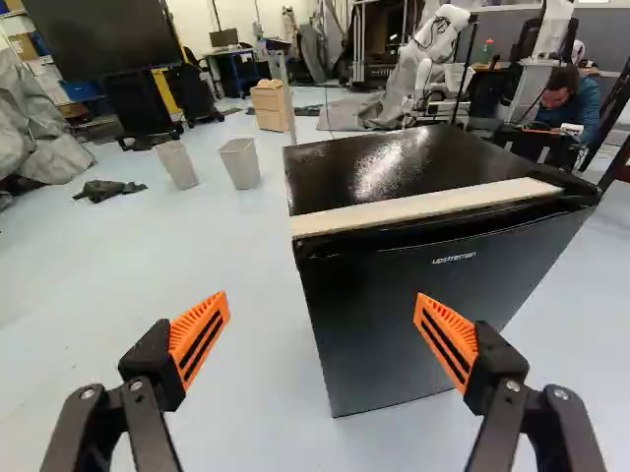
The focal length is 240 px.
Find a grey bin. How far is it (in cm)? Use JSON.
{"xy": [239, 156], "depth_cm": 197.7}
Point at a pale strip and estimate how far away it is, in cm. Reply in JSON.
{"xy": [416, 206], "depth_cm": 35.6}
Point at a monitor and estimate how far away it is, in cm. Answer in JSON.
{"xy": [94, 38], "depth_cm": 255.7}
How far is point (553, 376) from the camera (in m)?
0.86
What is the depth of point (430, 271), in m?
0.38
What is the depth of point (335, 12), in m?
5.90
